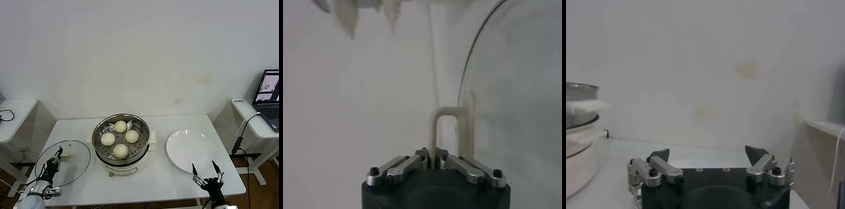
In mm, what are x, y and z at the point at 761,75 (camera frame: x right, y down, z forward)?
(212, -111, 723)

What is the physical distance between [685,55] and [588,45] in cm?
38.0

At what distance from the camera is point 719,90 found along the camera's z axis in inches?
28.46

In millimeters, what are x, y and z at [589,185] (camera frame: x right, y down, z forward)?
(-268, 186, 418)

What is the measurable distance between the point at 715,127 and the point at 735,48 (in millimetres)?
313

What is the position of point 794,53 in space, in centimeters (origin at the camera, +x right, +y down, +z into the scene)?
(33.6, -19.5, 72.1)

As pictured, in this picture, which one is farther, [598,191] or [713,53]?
[713,53]

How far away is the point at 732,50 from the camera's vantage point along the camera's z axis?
0.71 metres

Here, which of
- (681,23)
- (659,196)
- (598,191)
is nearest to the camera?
(659,196)

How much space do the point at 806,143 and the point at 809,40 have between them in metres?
0.40

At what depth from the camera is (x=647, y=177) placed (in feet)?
0.47

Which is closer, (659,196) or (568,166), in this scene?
(659,196)

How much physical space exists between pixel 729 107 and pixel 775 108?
18.1 cm

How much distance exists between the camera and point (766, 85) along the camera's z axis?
28.66 inches

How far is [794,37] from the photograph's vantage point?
716mm

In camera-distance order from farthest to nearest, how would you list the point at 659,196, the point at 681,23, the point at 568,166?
1. the point at 681,23
2. the point at 568,166
3. the point at 659,196

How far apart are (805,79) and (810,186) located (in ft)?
1.43

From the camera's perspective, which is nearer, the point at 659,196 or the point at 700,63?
the point at 659,196

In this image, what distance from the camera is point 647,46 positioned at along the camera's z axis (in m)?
0.71

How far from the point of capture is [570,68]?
0.71 m

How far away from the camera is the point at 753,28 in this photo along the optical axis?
706mm

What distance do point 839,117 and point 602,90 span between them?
94.6 centimetres

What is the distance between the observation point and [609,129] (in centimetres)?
72.1
